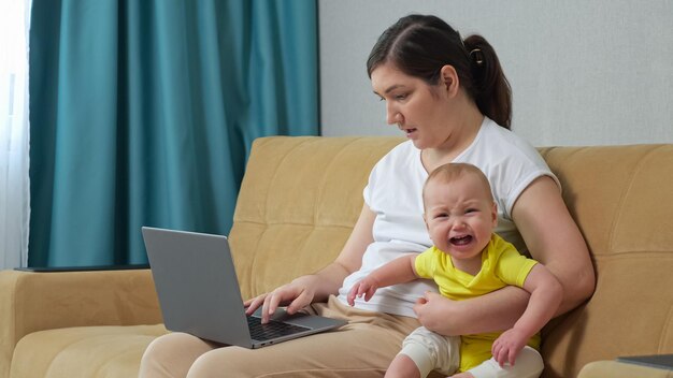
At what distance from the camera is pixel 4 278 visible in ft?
8.24

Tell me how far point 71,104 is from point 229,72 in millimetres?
615

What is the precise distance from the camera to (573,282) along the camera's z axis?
5.42 ft

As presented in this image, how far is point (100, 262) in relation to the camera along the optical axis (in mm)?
3150

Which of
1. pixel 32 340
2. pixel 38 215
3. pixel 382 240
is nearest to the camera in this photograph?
pixel 382 240

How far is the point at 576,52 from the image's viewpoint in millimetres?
2393

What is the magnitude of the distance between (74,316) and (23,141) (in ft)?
2.52

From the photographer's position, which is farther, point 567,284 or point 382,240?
point 382,240

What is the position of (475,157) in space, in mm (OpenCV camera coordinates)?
(262, -60, 1818)

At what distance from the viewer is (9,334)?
2.48m

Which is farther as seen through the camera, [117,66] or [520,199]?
[117,66]

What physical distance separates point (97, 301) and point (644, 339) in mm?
1544

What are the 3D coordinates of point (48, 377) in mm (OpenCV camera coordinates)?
(-681, 447, 2287)

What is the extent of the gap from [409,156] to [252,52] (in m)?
1.65

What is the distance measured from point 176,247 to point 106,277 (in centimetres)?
93

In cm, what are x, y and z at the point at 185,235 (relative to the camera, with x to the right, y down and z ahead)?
(-27, 8, 171)

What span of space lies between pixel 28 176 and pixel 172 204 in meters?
0.47

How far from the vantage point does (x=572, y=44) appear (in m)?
2.40

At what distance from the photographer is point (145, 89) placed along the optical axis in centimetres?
333

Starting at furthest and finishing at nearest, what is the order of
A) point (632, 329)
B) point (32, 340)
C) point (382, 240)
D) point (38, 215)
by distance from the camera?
point (38, 215)
point (32, 340)
point (382, 240)
point (632, 329)

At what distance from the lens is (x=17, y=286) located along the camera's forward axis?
2461 mm

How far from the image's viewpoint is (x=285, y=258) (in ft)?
8.38

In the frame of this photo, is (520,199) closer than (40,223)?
Yes
